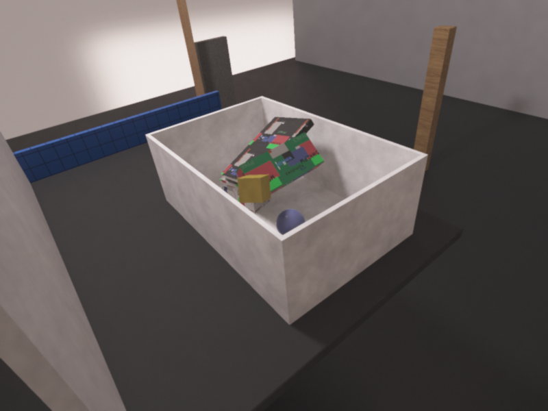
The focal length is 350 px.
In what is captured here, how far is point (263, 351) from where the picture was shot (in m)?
0.637

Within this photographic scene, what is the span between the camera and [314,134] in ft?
3.248

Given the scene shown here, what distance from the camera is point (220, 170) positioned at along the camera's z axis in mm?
1150

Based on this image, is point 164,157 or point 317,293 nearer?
point 317,293

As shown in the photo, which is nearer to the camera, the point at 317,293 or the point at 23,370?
the point at 23,370

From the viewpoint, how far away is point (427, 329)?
1.660 meters

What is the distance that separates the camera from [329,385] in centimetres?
148.1

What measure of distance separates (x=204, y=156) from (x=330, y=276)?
0.593m

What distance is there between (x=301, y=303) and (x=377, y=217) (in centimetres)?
23.5

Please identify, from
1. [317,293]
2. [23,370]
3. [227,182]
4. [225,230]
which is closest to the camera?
[23,370]

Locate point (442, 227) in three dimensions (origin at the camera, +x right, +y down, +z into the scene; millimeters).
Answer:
(426, 54, 873)

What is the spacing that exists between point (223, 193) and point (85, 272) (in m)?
0.440

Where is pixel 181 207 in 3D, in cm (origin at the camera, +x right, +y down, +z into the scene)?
(-25.8, 0.7, 96.9)

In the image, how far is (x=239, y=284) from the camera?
77.4cm

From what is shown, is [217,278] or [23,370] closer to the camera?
[23,370]

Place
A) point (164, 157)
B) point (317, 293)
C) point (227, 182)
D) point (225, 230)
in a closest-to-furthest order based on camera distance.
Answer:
point (317, 293)
point (225, 230)
point (164, 157)
point (227, 182)

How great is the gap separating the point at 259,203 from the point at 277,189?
18.0 cm

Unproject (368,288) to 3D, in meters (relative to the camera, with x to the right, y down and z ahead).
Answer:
(0.200, 0.176, 0.737)

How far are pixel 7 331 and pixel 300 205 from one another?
2.627 ft

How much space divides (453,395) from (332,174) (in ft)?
3.633

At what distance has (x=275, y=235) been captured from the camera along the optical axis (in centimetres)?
56.3

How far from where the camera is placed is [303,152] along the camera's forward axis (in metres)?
0.851

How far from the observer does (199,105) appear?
153.7 cm
